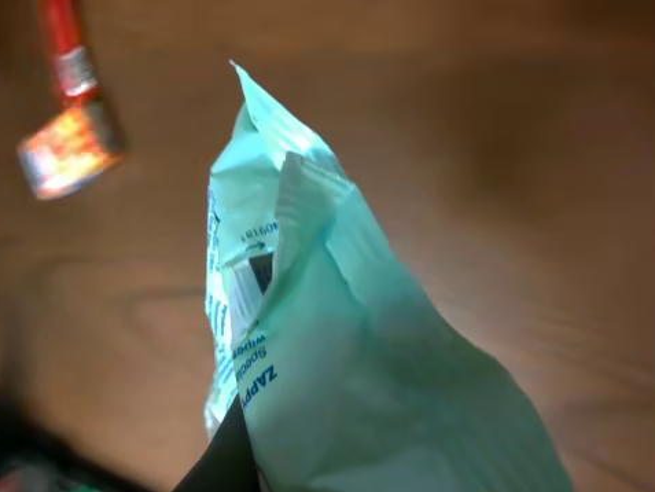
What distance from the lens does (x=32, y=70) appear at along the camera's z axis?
38.6 cm

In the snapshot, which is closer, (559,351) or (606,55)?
(606,55)

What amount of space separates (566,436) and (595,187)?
0.150 meters

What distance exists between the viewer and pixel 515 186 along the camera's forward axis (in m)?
0.274

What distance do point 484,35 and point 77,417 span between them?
0.466 m

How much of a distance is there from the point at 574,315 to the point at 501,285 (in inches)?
1.69

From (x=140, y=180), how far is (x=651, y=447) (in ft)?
1.285

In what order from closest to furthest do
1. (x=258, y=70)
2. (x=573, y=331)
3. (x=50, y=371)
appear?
1. (x=573, y=331)
2. (x=258, y=70)
3. (x=50, y=371)

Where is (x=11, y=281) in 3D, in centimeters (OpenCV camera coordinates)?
(-31.7, 3.5, 42.3)

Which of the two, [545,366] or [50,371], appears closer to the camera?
[545,366]

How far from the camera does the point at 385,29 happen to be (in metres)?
0.287

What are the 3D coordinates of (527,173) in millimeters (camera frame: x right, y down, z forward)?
(118, -43, 271)

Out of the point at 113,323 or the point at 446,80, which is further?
the point at 113,323

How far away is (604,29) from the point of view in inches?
9.92

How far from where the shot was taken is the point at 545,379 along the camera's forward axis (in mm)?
280

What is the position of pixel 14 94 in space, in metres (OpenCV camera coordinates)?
(-0.295, -0.143, 0.396)

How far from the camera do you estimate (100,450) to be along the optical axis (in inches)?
16.01

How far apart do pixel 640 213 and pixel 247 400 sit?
265mm

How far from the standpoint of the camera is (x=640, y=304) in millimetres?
261

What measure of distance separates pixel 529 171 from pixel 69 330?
1.334 feet

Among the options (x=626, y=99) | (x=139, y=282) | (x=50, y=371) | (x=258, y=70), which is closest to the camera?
(x=626, y=99)

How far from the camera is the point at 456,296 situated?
11.47 inches

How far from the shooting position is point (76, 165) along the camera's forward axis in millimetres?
345
